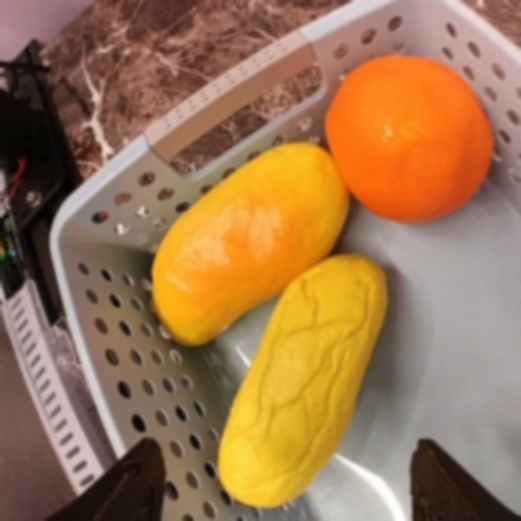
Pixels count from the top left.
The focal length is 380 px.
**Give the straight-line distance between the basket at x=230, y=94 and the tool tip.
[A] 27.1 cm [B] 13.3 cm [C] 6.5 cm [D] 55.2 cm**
B

